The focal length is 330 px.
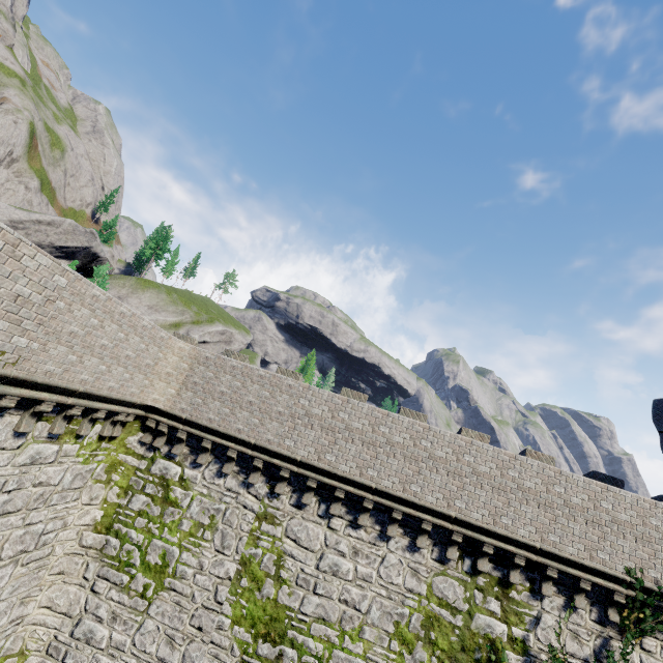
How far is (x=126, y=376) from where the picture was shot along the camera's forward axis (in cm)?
1049

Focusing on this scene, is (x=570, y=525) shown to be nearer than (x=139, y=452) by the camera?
Yes

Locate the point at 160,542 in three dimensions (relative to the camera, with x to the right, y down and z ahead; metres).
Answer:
(-5.78, 7.10, 11.17)

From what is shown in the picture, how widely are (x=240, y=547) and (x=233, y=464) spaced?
8.60 ft

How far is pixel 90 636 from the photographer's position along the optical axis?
10367 mm

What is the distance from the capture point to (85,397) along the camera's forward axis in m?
9.22

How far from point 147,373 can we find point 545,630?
49.7 feet

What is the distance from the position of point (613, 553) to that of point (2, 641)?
18.4 metres

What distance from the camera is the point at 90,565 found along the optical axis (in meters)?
11.0

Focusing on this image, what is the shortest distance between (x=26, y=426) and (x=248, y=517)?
274 inches

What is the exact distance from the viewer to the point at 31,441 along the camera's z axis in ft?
27.9

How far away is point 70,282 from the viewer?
7684 millimetres

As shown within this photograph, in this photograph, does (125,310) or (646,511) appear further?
(646,511)

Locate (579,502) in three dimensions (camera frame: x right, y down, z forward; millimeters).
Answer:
(8133, 5620, 10867)

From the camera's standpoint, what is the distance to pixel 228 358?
1270cm

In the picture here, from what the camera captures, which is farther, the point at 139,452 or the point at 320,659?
the point at 139,452

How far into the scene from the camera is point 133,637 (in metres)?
10.3

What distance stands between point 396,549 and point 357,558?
1.30m

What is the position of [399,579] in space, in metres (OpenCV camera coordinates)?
(2.19, 8.01, 10.70)

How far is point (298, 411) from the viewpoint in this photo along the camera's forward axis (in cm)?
1200

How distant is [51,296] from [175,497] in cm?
789
